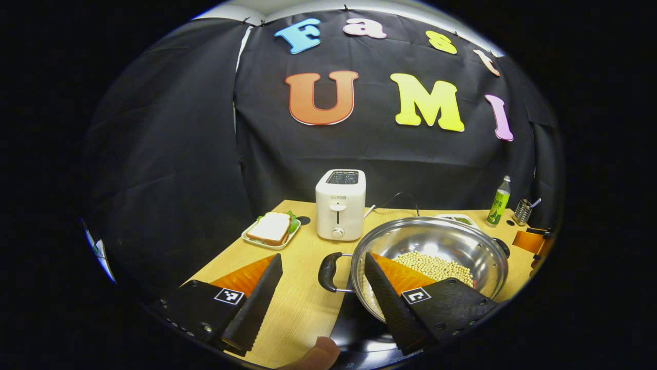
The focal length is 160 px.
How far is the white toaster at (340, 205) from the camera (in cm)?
38.3
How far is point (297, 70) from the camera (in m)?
0.55
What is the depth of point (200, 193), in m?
0.50
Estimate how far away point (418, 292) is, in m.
0.06
